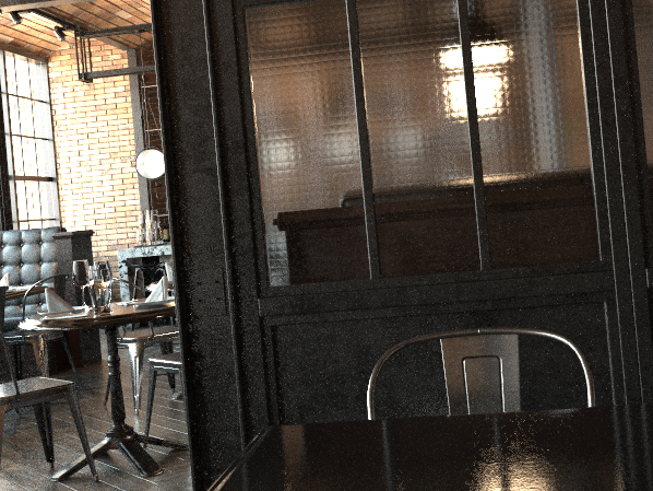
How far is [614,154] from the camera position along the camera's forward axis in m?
2.61

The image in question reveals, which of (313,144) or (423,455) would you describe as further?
(313,144)

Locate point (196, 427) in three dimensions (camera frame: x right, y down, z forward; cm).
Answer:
(-38, 53, 285)

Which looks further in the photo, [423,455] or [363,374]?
[363,374]

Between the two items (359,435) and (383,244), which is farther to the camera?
(383,244)

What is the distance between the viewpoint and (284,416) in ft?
9.22

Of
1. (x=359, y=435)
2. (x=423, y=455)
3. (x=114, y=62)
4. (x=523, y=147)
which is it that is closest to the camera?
(x=423, y=455)

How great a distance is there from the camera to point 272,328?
280cm

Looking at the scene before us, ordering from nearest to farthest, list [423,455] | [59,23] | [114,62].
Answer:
1. [423,455]
2. [59,23]
3. [114,62]

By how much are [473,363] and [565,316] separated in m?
0.62

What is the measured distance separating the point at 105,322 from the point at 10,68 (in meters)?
8.64

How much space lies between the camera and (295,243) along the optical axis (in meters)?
2.78

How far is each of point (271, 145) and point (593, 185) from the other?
910 millimetres

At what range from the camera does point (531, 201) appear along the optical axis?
2680 millimetres

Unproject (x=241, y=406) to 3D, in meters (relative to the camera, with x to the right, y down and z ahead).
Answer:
(-0.24, 0.46, 2.79)

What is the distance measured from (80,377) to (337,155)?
5.48 m

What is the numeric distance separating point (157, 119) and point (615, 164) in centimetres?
1112

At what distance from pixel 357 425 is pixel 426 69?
1268mm

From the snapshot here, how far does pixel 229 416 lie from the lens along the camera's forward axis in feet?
9.29

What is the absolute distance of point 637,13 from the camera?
2611mm

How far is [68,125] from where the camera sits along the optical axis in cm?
1296

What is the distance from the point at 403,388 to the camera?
2757mm

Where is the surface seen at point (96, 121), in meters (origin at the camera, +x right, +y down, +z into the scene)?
(-3.07, -1.65, 12.92)
